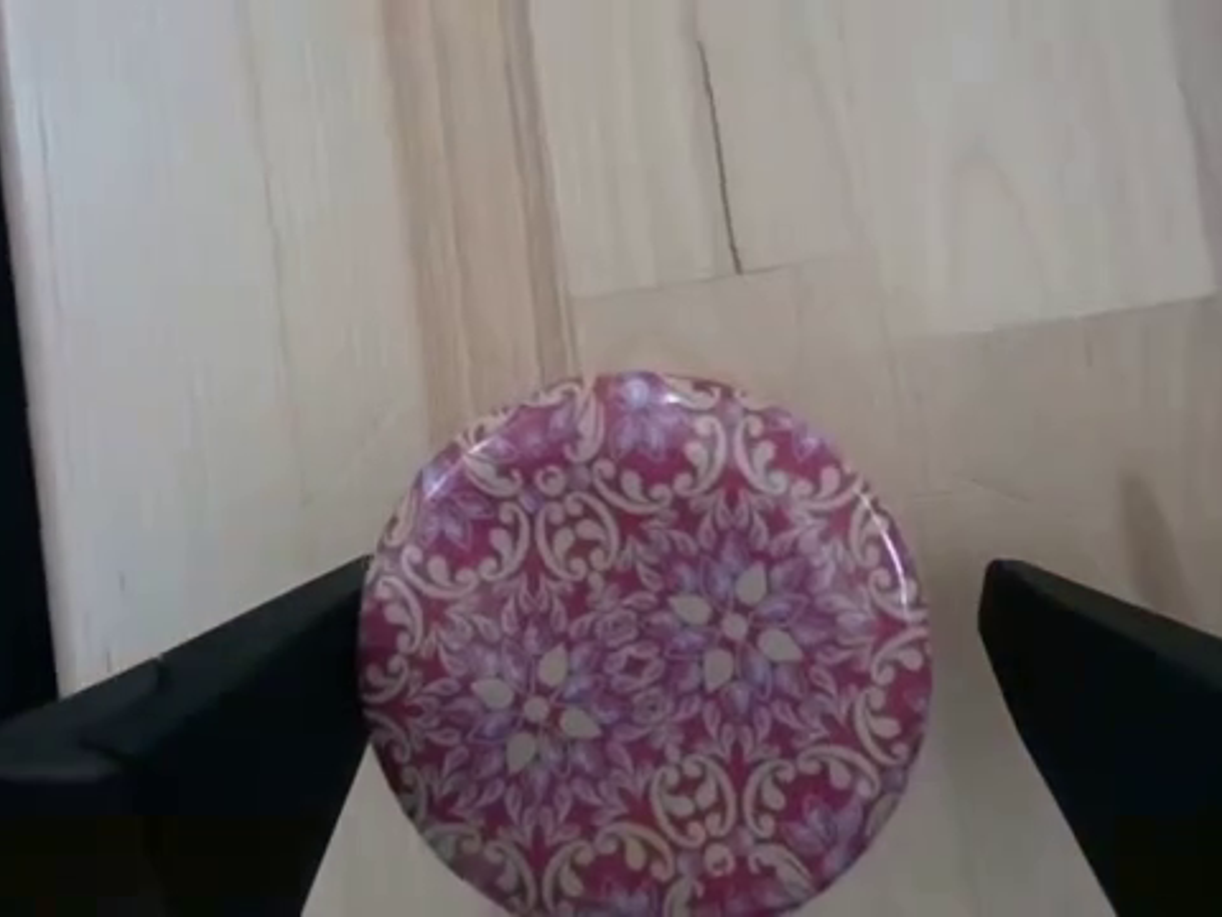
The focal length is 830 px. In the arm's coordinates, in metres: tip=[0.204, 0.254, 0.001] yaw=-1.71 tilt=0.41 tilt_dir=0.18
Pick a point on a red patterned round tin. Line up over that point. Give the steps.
Red patterned round tin: at (647, 635)
Where the gripper would land: (703, 593)
Error right in the picture ≈ -0.004 m
Error up in the picture ≈ -0.001 m
Picture right, in the arm's axes = (cos(yaw), sin(yaw)) = (cos(-1.71), sin(-1.71)) = (-0.139, -0.990)
Picture up, in the arm's axes = (-sin(yaw), cos(yaw)) = (0.990, -0.139)
Move = error right · picture right + error up · picture up = -0.004 · (-0.139, -0.990) + (-0.001) · (0.990, -0.139) = (0.000, 0.004) m
New position = tip + move = (0.204, 0.254) + (0.000, 0.004) = (0.204, 0.258) m
Distance to move = √(0.000² + 0.004²) = 0.004 m
Already lined up (within 0.02 m)? 0.004 < 0.02, so yes
